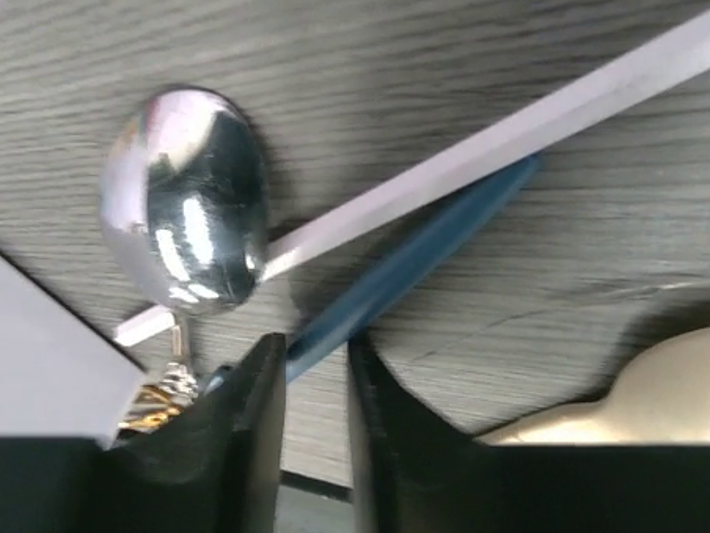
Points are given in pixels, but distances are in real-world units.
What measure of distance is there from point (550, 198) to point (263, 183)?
47 mm

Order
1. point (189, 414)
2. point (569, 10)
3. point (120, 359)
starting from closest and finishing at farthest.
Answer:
1. point (569, 10)
2. point (189, 414)
3. point (120, 359)

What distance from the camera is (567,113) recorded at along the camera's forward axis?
7.7 centimetres

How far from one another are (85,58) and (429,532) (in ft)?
0.302

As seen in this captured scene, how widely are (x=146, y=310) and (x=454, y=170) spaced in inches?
4.63

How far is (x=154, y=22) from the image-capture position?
89 millimetres

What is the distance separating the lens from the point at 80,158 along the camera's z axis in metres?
0.125

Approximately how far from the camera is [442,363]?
0.142 metres

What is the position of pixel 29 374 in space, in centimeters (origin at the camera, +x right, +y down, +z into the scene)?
(-10.3, 3.4, 18.9)

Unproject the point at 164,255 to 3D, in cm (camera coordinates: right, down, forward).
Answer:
(-3.5, -0.2, 11.0)

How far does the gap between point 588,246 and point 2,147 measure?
123 millimetres

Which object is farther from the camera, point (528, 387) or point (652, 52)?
point (528, 387)

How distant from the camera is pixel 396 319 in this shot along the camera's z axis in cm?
13.3

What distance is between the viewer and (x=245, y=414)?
90 millimetres

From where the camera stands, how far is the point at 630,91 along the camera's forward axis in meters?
0.072

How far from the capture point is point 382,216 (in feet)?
0.349

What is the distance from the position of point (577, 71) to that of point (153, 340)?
0.162 metres

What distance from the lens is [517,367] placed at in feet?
0.429

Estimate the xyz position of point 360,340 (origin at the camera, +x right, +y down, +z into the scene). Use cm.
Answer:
(0.1, 1.6, 13.2)

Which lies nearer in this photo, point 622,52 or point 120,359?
point 622,52

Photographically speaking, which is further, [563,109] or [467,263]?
[467,263]

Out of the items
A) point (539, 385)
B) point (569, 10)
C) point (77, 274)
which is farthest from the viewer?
point (77, 274)

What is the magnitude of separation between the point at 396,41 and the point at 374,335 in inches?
3.07
